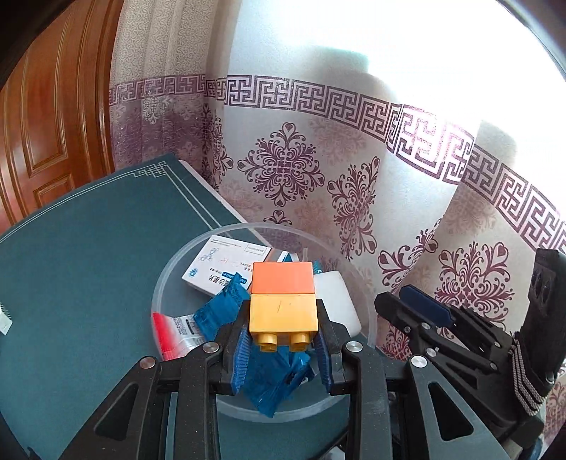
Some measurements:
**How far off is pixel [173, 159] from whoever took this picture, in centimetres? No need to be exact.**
45 centimetres

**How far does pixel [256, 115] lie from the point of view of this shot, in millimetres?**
267 millimetres

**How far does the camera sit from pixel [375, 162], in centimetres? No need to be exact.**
22 centimetres

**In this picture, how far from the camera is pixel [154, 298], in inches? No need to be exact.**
7 inches

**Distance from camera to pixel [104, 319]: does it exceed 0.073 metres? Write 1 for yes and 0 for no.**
1

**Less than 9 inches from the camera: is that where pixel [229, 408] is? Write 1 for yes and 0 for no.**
1

